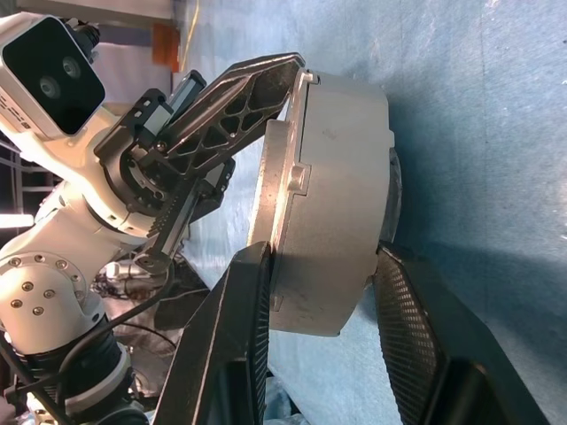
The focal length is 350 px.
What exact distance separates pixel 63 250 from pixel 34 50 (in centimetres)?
11.3

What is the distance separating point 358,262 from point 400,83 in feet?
0.26

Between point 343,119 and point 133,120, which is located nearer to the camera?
point 343,119

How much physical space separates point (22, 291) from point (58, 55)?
0.441 feet

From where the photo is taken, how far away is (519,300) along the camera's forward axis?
8.8 centimetres

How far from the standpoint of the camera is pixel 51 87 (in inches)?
5.86

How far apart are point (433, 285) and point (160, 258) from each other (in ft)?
0.36

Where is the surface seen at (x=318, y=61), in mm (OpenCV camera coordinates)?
(22, -83, 193)

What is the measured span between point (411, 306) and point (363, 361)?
0.10m

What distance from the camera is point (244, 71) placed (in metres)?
0.12

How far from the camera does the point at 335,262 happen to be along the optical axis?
9.0cm

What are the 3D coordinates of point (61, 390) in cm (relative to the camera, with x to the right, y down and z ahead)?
(-13.9, 11.4, 22.1)

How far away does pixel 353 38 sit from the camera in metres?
0.16

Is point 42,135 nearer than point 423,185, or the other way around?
point 423,185

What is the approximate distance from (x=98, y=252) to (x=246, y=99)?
0.482 ft

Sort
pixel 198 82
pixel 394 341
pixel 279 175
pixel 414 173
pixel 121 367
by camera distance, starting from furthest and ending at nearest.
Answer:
pixel 121 367
pixel 198 82
pixel 414 173
pixel 279 175
pixel 394 341

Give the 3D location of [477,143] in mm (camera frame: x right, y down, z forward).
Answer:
(57, -20, 100)

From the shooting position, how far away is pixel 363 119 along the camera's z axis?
0.10 meters

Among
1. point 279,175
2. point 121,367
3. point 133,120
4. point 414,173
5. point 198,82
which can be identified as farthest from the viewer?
point 121,367

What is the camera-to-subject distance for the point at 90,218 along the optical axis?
20.2 centimetres

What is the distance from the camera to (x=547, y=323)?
0.268 feet

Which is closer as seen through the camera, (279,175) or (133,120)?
(279,175)

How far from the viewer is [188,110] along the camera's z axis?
0.14m
